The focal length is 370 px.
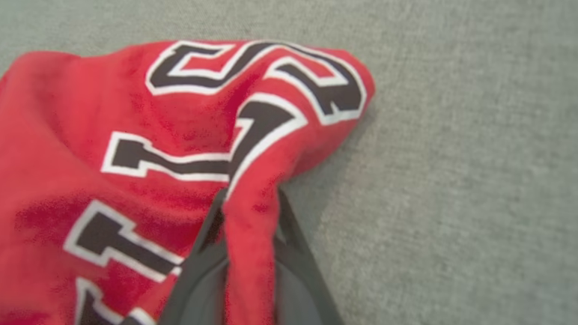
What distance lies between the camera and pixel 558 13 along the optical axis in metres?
0.125

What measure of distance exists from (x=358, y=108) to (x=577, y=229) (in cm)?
5.6

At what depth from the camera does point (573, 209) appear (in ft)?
0.305

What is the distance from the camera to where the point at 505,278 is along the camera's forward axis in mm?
88

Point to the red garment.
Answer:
(42, 147)

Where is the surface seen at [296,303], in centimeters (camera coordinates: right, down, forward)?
(0.1, 2.6, 6.9)

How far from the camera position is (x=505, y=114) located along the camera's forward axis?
0.358 ft

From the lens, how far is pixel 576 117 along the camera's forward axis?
0.105 m

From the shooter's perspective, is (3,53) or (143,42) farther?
(3,53)

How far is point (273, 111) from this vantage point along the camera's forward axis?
89 mm

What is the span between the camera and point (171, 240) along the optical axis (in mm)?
96

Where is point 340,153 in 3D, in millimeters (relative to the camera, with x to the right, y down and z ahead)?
(15, -3, 113)

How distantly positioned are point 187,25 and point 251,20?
33 millimetres

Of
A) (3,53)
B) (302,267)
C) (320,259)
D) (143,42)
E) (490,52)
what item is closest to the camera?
(302,267)

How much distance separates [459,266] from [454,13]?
0.088 metres

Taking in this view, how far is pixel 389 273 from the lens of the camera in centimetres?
9.4

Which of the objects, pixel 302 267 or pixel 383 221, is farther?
pixel 383 221
